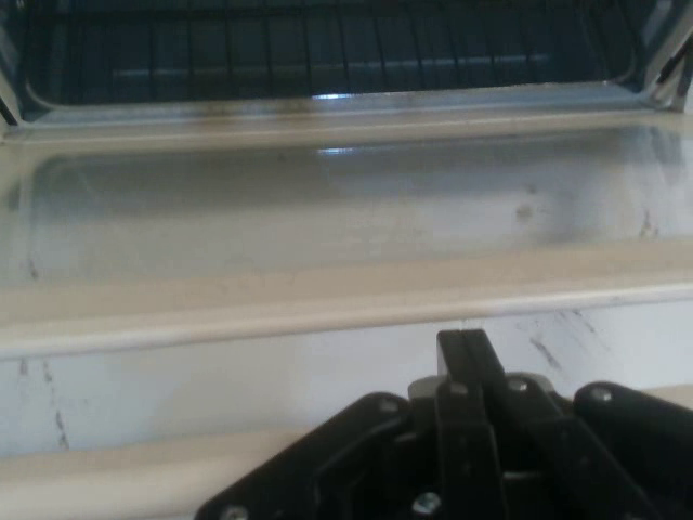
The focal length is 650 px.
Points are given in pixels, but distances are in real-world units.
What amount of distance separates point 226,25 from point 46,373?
25.4 centimetres

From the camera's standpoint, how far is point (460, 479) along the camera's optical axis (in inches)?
3.98

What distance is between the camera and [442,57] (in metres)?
0.456

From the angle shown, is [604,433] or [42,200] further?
[42,200]

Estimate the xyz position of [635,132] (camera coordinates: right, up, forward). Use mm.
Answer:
(198, 87, 455)

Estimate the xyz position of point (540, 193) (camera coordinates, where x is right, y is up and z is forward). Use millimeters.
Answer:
(127, 43, 431)

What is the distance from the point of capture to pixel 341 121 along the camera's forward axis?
0.399m

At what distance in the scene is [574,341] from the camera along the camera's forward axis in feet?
1.271

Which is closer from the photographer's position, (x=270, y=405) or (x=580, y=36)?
(x=270, y=405)

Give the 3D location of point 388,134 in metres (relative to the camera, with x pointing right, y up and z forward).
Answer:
(0.026, 0.079, 0.416)

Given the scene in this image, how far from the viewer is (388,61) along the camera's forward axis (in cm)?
45.3

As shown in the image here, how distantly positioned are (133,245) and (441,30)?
0.844 feet

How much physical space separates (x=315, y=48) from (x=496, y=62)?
0.412ft

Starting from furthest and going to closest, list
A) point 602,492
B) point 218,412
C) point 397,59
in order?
point 397,59 > point 218,412 > point 602,492

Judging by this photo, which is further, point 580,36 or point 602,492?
point 580,36

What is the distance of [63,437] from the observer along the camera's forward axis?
35.1 cm

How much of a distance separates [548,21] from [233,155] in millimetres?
246

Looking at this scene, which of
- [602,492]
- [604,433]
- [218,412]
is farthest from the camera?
[218,412]

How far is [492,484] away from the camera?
0.100 metres

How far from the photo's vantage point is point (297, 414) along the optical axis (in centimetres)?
38.1

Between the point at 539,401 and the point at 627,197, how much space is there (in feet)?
1.127

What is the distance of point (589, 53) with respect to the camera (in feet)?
1.505

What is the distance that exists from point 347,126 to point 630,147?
19.9 cm
